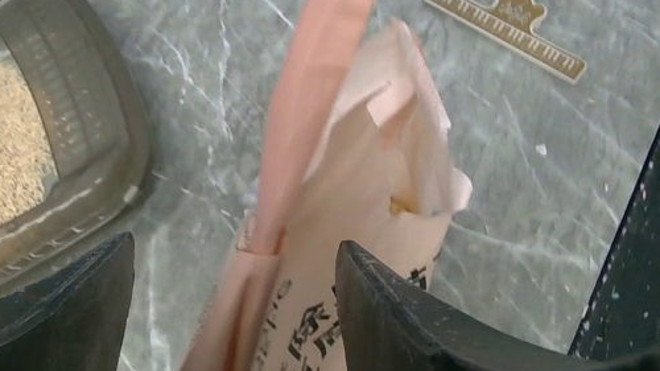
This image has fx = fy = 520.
The left/right displacement of the litter box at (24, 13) relative to the tool tip is 18.5 centimeters to the left.
Distance from the fingertips to the small tag at (511, 20): 41.3 centimeters.
